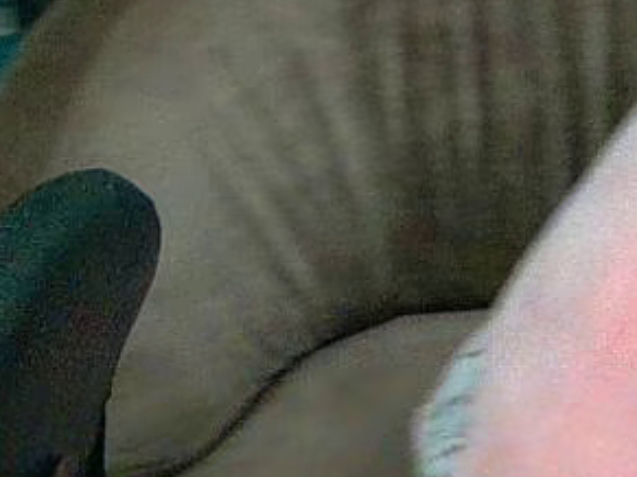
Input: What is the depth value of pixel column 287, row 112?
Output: 62.5 cm
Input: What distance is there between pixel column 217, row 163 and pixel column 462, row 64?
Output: 19.4 cm
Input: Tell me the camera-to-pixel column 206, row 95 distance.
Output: 59.4 cm
